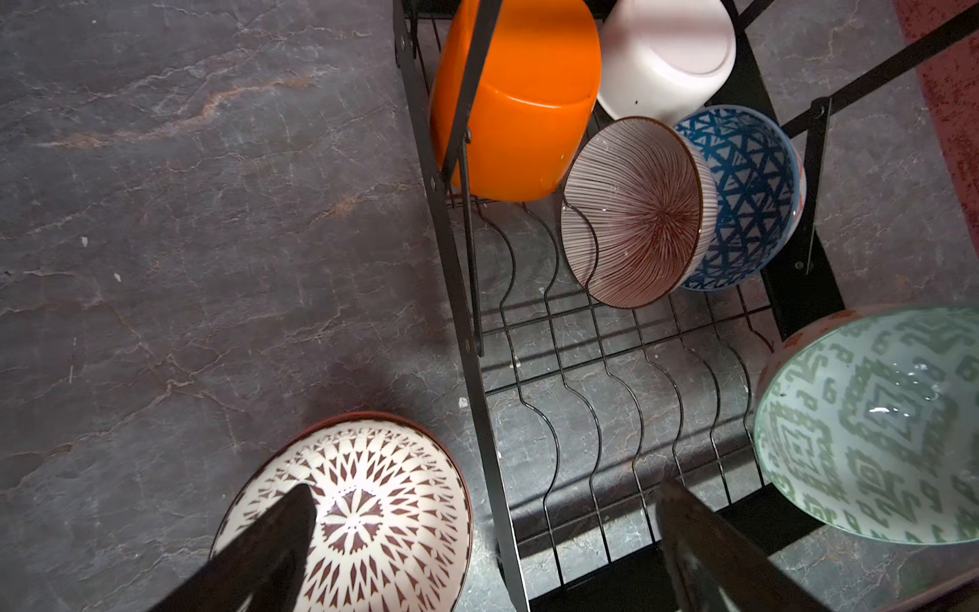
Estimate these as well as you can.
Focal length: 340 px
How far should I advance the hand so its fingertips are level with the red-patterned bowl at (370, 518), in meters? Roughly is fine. 0.06
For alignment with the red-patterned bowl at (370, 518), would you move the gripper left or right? left
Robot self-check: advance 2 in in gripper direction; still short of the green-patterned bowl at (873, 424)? Yes.
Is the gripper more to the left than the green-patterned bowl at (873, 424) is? Yes.
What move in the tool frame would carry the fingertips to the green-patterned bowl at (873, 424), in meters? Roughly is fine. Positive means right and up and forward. [0.22, -0.06, 0.09]
